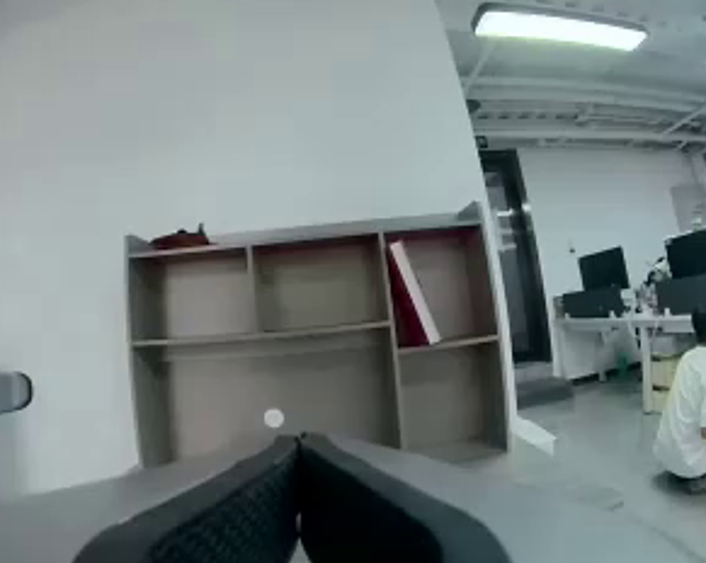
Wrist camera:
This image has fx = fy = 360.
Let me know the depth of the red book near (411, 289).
80.6 centimeters
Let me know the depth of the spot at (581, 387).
380.2 centimeters
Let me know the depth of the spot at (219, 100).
99.1 centimeters
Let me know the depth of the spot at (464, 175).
103.8 centimeters
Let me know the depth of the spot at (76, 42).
96.4 centimeters
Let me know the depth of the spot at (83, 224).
91.8 centimeters
